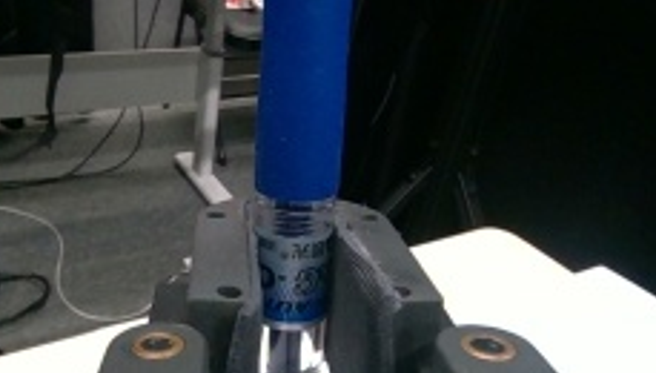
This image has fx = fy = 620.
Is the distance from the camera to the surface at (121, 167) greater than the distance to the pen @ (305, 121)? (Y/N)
Y.

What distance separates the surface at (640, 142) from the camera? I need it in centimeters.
111.0 cm.

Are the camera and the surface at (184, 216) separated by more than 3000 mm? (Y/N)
N.

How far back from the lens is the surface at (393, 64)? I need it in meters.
1.381 m.

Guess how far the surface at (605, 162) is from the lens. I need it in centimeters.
116.8 cm.

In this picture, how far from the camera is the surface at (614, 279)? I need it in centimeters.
52.3 cm.

